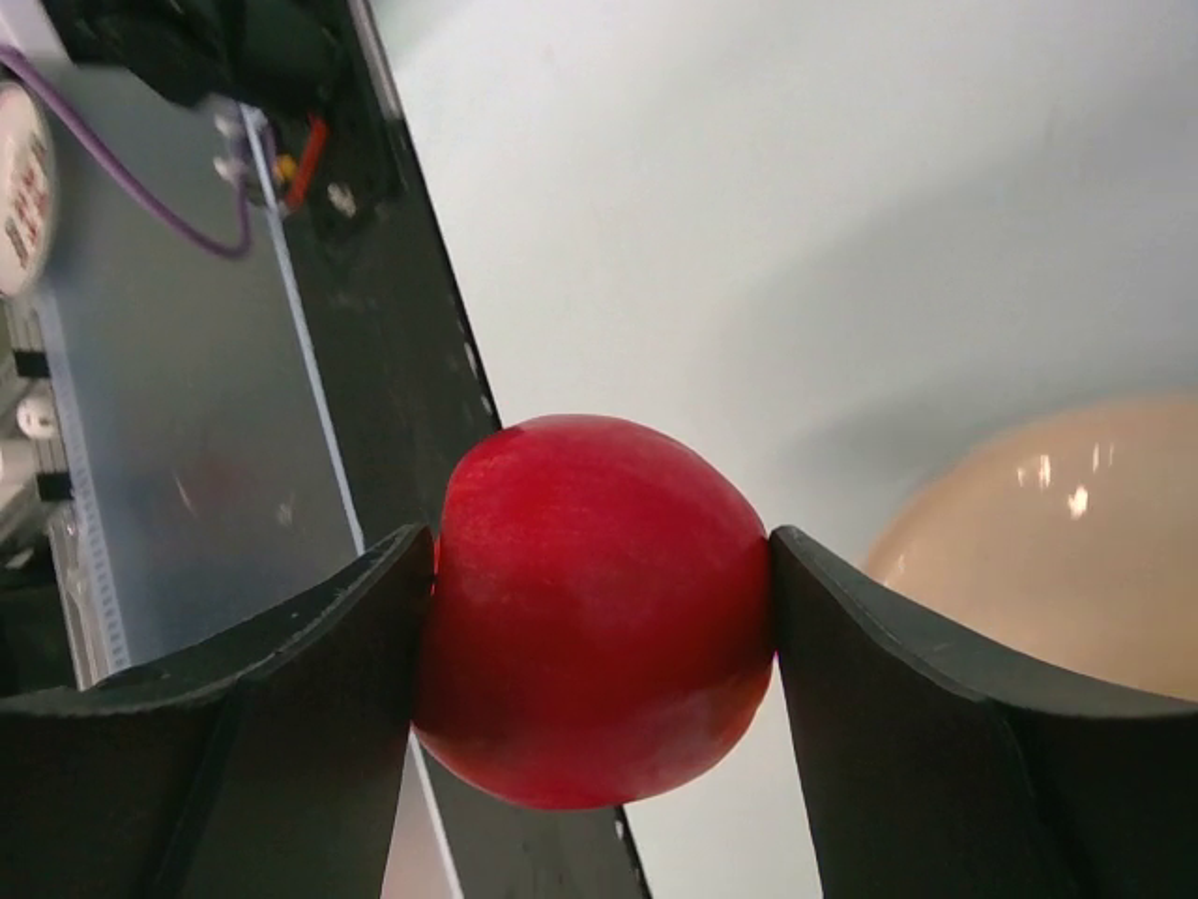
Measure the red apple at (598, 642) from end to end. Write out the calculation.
Physical span: about 6.8 cm
Edges: (581, 807), (622, 420)
Span in pixels = sqrt((622 - 581)^2 + (807 - 420)^2) = 389 px
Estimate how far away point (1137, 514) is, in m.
0.216
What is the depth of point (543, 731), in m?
0.115
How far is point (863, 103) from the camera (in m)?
0.266
